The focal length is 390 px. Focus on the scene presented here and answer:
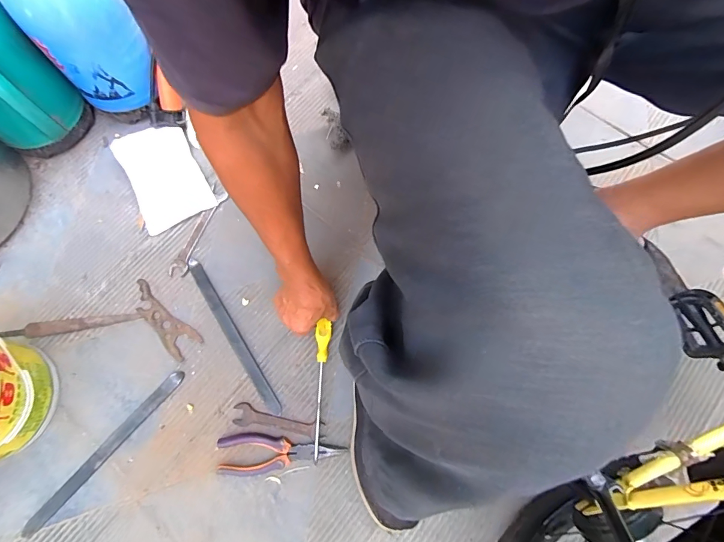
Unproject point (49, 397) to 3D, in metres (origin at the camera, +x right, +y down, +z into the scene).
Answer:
(-0.461, 0.186, 0.566)

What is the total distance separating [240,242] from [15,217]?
39.2cm

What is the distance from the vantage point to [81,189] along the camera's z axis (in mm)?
695

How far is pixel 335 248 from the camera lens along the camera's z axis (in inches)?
26.47

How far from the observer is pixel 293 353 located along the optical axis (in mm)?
617

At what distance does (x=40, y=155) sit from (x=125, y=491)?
59.9 cm

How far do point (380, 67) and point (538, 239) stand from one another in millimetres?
153

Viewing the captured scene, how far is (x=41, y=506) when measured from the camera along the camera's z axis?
1.776 ft

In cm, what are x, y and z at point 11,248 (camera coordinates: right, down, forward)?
(-60.3, -3.8, 65.9)

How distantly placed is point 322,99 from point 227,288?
37.9 cm

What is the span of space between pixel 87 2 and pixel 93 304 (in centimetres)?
44.1

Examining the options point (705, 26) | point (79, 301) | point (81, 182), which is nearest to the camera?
point (705, 26)

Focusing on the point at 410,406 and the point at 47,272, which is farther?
the point at 47,272

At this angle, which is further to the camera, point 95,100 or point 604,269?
point 95,100

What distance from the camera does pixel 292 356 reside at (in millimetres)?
616

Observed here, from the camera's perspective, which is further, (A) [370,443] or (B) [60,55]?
(B) [60,55]

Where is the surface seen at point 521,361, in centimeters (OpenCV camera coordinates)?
(5.3, 3.0, 12.7)

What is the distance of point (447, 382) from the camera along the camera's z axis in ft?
0.446

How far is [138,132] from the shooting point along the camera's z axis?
0.692 m

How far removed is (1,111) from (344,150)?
0.532 m

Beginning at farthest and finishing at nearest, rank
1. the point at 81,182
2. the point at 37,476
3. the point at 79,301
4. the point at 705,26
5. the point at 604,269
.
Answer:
the point at 81,182
the point at 79,301
the point at 37,476
the point at 705,26
the point at 604,269

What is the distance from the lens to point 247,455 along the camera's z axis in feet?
1.841

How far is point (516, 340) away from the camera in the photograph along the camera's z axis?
0.128 meters
